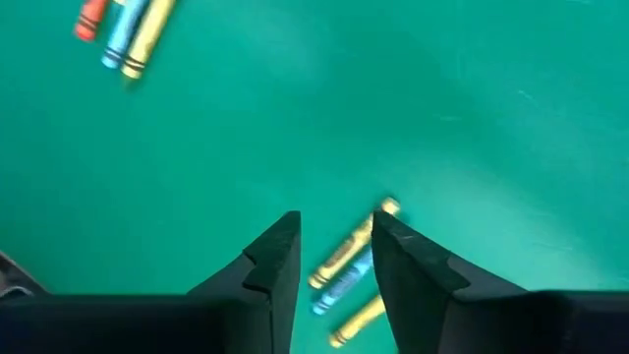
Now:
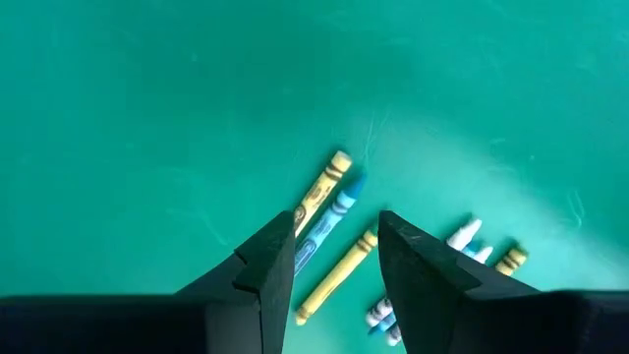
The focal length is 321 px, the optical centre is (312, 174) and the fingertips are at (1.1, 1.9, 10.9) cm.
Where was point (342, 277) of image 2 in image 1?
[379, 309]
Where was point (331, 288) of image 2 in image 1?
[368, 318]
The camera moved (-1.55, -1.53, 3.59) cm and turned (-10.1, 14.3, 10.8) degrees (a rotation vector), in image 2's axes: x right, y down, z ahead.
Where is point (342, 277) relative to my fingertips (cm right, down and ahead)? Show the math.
Match in image 1: (379, 309)
Lens distortion: small
With the camera's turn undone = (379, 309) rotated by (10.1, -14.3, -10.8) degrees = (314, 238)
Disparity in y = 238 - 277 = -39 px
Pixels from centre = 238 - 174 = 64 px
Depth = (focal length * move down - pixels from centre * move ahead) / disparity = (321 * (-1.53) - 64 * 3.59) / (-39) = (-491.13 - 229.76) / (-39) = -720.89 / (-39) = 18.5 cm
Right of the camera = (x - centre x) * depth / focal length = (342 - 312) * 18.5 / 321 = 1.7 cm
Down from the camera = (y - centre y) * depth / focal length = (277 - 174) * 18.5 / 321 = 5.9 cm
Offset = (right, down, depth) - fingertips = (1.7, 5.9, 18.5) - (1.1, 1.9, 10.9) = (0.6, 4.0, 7.6) cm
Between the fingers? no
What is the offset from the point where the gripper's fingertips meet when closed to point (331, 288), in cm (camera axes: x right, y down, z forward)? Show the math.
Match in image 1: (368, 318)
Lens distortion: small
With the camera's turn undone = (368, 318) rotated by (10.1, -14.3, -10.8) degrees = (306, 248)
Disparity in y = 248 - 288 = -40 px
Pixels from centre = 248 - 174 = 74 px
Depth = (focal length * move down - pixels from centre * move ahead) / disparity = (321 * (-1.53) - 74 * 3.59) / (-40) = (-491.13 - 265.66) / (-40) = -756.79 / (-40) = 18.9 cm
Right of the camera = (x - centre x) * depth / focal length = (331 - 312) * 18.9 / 321 = 1.1 cm
Down from the camera = (y - centre y) * depth / focal length = (288 - 174) * 18.9 / 321 = 6.7 cm
Offset = (right, down, depth) - fingertips = (1.1, 6.7, 18.9) - (1.1, 1.9, 10.9) = (0.0, 4.8, 8.0) cm
Between the fingers? no
